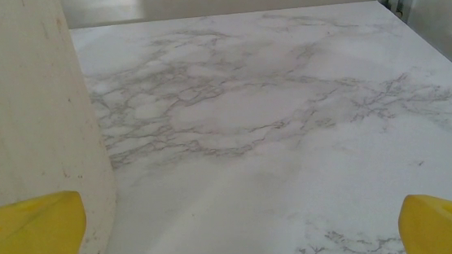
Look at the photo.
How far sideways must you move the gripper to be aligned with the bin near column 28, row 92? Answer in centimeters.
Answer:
Left 8cm.
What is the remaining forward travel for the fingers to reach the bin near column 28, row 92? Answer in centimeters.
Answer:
4cm.
